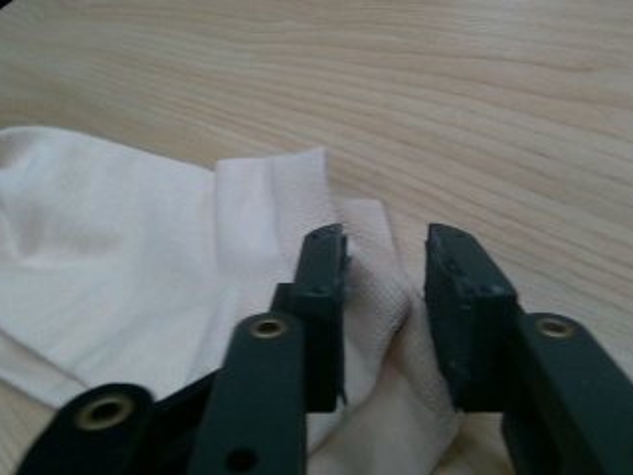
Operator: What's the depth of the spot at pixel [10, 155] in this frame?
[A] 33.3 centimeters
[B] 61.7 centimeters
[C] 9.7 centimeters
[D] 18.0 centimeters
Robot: D
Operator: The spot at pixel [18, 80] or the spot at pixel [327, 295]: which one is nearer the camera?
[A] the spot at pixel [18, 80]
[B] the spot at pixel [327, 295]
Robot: B
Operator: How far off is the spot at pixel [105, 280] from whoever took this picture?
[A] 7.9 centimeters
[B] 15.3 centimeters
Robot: B
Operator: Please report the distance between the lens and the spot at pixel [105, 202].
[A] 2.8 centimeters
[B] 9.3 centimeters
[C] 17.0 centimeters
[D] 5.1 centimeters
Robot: C
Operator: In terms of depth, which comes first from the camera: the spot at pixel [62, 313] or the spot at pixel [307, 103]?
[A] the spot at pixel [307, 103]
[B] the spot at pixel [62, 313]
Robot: B
